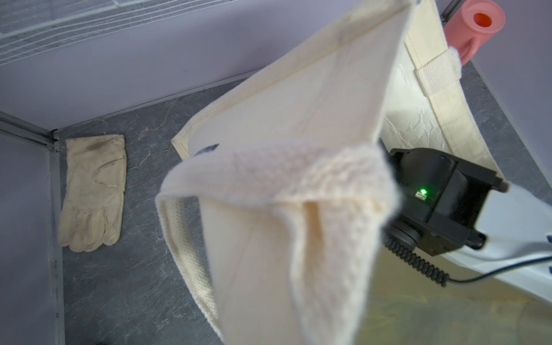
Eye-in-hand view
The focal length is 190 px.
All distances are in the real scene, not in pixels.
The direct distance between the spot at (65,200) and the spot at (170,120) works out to 28.7 cm.
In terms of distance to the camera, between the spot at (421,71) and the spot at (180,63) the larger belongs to the spot at (180,63).
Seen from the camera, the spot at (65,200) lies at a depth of 44.2 cm.
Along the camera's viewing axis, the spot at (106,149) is 46.7 cm out.
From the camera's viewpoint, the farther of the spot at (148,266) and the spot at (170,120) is the spot at (170,120).
